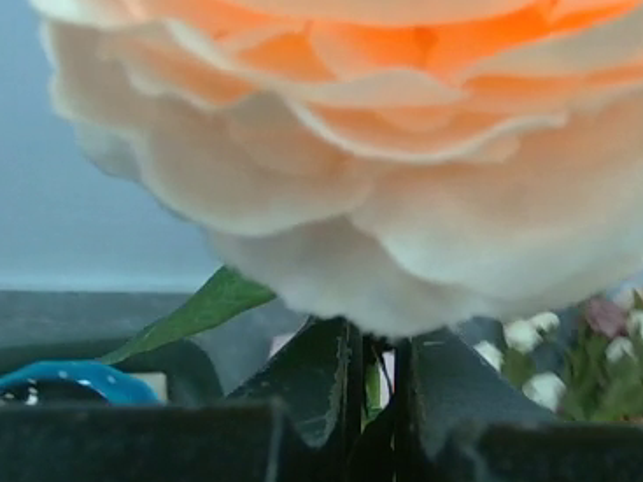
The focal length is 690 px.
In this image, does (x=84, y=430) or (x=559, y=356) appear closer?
(x=84, y=430)

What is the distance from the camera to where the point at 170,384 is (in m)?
0.71

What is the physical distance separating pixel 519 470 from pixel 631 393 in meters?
0.82

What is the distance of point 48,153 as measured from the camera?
2.344 ft

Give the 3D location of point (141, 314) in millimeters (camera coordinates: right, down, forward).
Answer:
(-203, 82, 807)

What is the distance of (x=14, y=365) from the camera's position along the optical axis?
2.205ft

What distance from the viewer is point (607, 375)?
2.567 feet

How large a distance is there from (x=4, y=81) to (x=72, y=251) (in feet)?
0.73

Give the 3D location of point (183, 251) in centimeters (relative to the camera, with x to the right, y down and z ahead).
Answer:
(-16.2, 1.1, 83.2)

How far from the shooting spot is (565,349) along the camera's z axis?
2.820ft

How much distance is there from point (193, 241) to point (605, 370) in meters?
0.51

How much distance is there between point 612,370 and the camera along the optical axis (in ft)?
2.58

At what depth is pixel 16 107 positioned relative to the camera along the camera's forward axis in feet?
2.21

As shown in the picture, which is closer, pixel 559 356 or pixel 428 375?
pixel 428 375

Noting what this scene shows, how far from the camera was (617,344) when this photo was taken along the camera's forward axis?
802 mm

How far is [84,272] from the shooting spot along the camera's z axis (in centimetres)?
83.1

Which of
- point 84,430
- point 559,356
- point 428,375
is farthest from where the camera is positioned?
point 559,356

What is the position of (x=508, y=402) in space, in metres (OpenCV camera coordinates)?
(0.022, 0.019, 0.079)

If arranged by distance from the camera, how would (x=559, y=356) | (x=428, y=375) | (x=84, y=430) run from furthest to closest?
1. (x=559, y=356)
2. (x=428, y=375)
3. (x=84, y=430)

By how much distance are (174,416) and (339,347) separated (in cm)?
6.5

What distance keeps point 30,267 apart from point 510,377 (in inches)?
22.34
